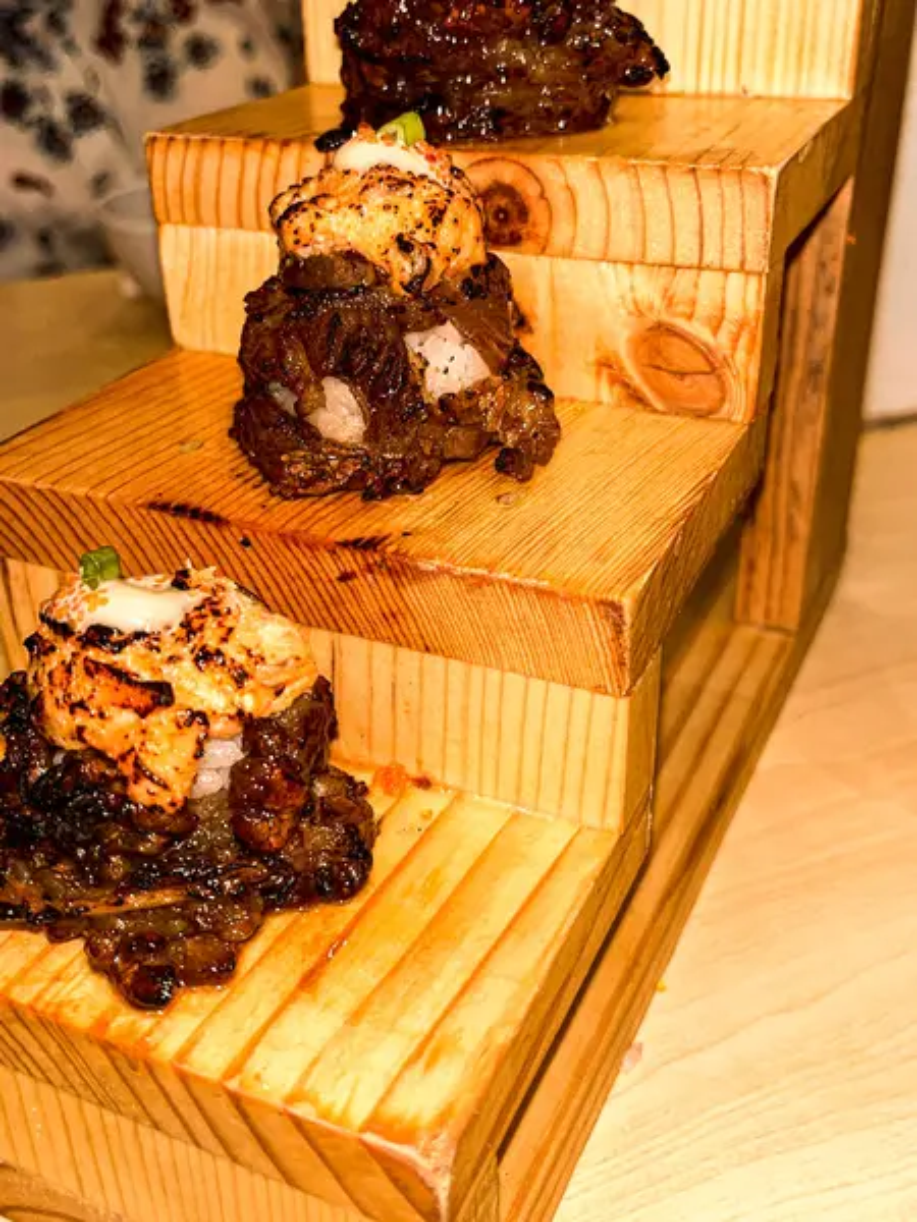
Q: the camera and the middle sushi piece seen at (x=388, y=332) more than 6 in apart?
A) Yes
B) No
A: A) Yes
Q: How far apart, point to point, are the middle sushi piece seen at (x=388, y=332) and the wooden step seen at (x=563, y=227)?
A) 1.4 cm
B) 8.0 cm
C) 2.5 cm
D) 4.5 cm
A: D) 4.5 cm
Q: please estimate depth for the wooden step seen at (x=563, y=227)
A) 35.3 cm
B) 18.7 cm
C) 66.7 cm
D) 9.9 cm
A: A) 35.3 cm
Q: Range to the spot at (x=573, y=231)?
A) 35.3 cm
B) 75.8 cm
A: A) 35.3 cm
